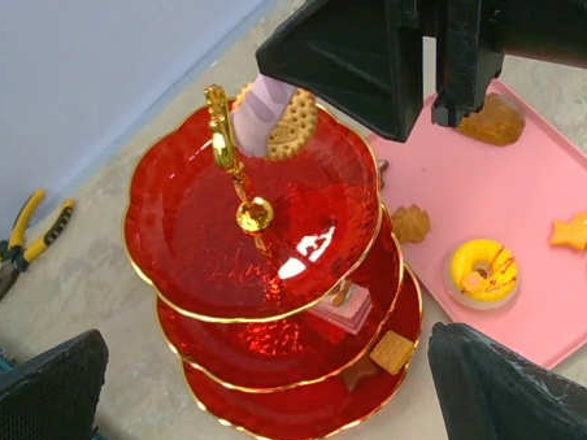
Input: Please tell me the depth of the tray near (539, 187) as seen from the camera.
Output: 57.2 centimeters
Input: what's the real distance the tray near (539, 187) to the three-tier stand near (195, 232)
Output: 39.0 centimeters
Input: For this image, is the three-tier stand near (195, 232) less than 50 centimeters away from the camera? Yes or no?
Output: yes
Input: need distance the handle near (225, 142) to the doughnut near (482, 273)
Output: 34.5 centimeters
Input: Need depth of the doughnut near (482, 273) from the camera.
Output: 52.4 centimeters
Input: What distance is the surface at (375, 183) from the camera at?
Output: 33.2 centimeters
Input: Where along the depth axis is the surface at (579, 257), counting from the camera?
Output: 53.1 centimeters
